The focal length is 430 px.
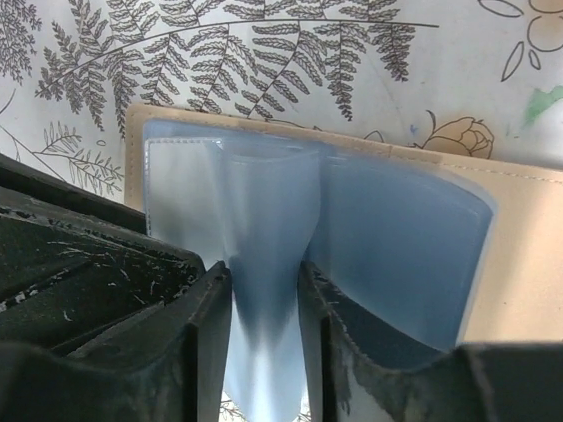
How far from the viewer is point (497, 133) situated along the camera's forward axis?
121 mm

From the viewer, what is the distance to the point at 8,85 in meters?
0.193

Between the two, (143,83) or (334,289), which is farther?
(143,83)

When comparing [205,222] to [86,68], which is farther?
[86,68]

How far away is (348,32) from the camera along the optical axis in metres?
0.130

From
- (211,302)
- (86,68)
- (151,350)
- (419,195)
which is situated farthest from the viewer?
(86,68)

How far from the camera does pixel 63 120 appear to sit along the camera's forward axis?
18.4 centimetres

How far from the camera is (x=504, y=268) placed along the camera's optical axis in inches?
5.05

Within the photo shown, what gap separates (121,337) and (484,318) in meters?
0.107

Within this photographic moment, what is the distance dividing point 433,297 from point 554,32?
0.076 meters

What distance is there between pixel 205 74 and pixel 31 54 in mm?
89

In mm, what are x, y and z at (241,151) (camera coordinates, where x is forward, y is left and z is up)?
(127, 12, 17)

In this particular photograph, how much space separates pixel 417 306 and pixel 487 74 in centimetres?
6.8

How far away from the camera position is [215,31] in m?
0.147

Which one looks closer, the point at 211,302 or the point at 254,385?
the point at 211,302

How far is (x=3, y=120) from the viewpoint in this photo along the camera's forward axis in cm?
20.0

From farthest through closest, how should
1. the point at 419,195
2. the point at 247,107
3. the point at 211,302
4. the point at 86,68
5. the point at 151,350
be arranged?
the point at 86,68
the point at 247,107
the point at 419,195
the point at 211,302
the point at 151,350

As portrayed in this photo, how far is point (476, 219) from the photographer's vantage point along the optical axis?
124 mm

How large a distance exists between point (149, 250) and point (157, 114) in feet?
0.213

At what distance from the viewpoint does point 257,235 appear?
12.8 centimetres

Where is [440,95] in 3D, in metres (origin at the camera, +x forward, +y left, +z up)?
(0.124, -0.045, 0.033)

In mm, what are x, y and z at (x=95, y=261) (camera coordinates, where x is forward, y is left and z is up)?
(116, 51, -14)

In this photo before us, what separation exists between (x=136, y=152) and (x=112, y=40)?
43 mm
